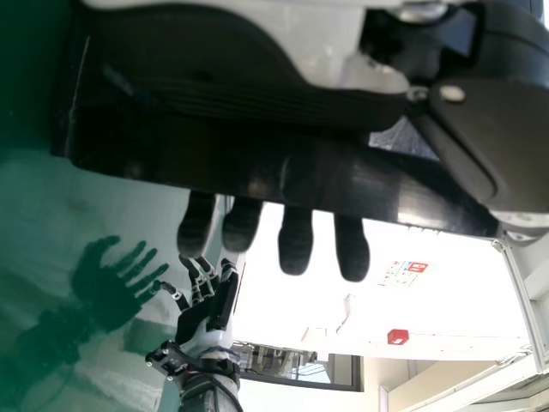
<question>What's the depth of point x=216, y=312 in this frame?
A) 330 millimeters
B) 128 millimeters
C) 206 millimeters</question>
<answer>A)</answer>
